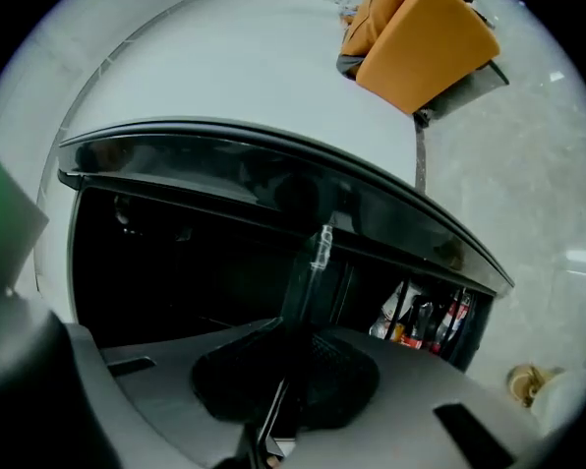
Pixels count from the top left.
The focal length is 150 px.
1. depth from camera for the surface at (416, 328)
27.2 cm, roughly.
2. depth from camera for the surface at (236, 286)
39.6 cm, roughly.
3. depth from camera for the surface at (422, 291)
31.2 cm, roughly.
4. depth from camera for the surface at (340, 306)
42.2 cm, roughly.
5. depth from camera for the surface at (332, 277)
42.8 cm, roughly.
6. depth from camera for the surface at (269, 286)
40.7 cm, roughly.
